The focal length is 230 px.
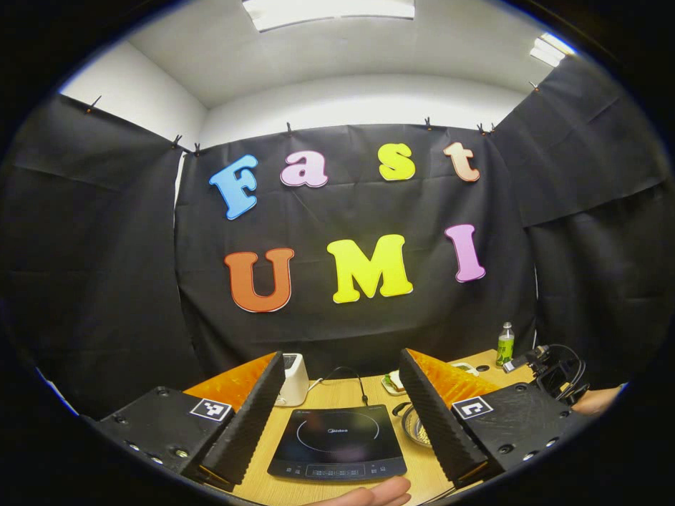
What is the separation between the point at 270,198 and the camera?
988 millimetres

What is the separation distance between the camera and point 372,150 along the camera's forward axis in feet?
3.489

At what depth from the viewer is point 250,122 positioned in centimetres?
161.0

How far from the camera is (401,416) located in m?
0.438

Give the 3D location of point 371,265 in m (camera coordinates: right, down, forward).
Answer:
(0.141, 0.057, 0.930)

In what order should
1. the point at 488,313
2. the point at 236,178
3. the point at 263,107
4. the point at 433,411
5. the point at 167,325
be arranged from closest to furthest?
the point at 433,411
the point at 167,325
the point at 488,313
the point at 236,178
the point at 263,107

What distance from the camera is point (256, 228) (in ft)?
3.126

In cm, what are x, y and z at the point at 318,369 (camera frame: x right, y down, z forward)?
(-8.0, 53.7, 81.6)

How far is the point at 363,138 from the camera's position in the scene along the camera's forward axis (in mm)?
1082

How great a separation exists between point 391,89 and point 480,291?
6.749ft

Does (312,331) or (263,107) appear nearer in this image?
(312,331)

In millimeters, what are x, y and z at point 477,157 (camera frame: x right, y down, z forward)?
(820, -642, 1053)

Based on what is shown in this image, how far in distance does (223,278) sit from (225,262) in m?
0.077

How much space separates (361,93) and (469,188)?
1.443 m

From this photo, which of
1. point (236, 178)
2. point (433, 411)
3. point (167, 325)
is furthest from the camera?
point (236, 178)

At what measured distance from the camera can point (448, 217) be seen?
0.966 metres

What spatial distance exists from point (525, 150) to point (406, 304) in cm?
119.0

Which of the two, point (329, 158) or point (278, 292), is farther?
point (329, 158)

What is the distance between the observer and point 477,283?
0.876 metres

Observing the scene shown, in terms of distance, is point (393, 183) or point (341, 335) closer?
point (341, 335)

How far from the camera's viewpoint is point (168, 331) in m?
0.694

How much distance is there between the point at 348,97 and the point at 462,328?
2090 millimetres

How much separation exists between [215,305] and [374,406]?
75.0 centimetres
